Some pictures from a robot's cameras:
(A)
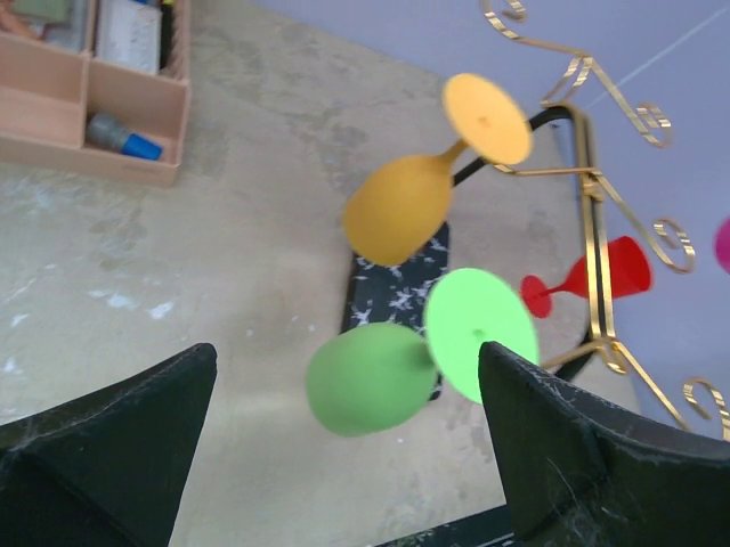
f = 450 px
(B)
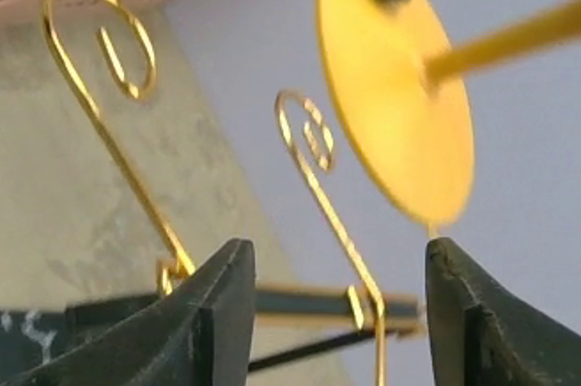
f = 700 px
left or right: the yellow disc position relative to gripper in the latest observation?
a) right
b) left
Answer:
a)
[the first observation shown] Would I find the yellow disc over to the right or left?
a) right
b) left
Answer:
a)
